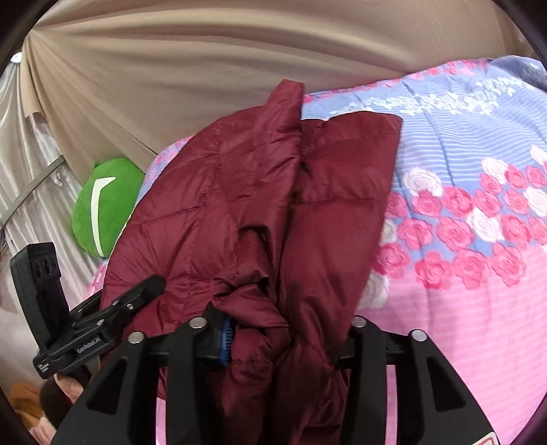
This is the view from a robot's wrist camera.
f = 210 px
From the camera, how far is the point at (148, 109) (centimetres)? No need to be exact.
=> Depth: 43 cm.
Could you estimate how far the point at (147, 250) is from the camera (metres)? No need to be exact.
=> 0.17 m from the camera.
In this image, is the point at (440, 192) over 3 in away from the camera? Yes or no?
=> yes
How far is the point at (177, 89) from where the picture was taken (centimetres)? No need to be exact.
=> It's about 38 cm away.
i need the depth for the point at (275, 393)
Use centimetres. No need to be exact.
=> It's 7 cm away.
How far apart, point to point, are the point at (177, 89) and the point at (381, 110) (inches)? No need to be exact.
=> Close to 17 in.
